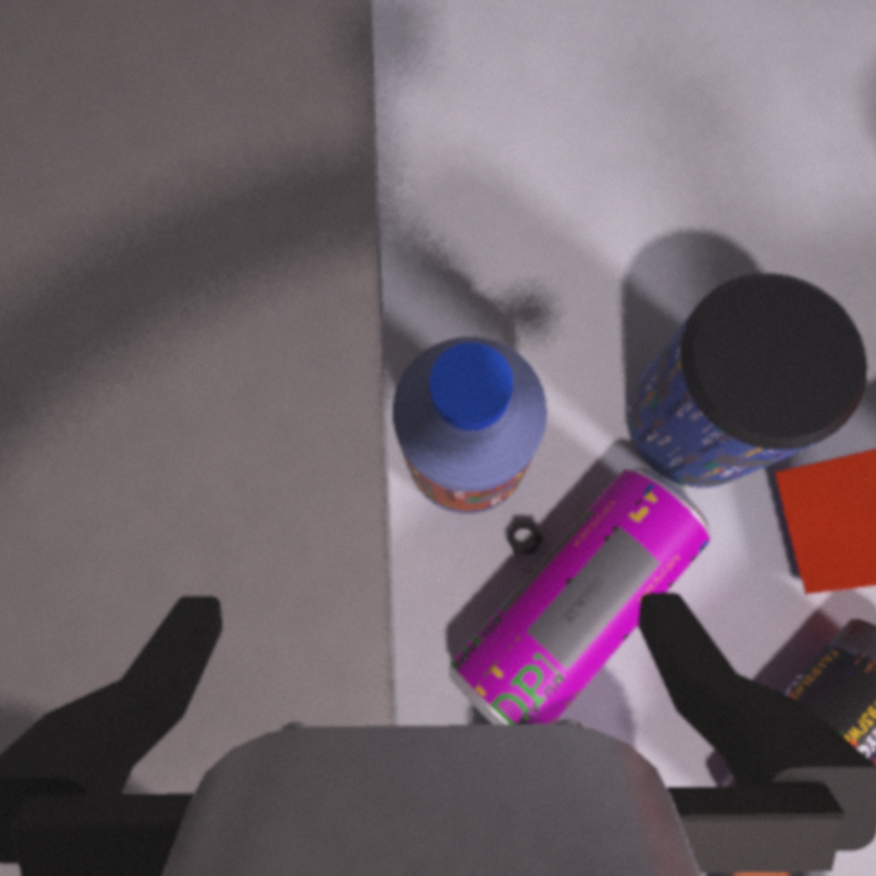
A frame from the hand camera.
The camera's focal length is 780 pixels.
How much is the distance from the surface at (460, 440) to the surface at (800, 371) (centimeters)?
~13.6 centimeters.

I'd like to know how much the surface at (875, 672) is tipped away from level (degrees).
~24 degrees.

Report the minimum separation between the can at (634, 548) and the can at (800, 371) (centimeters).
~1.2 centimeters.

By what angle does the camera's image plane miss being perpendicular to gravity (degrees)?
~12 degrees.

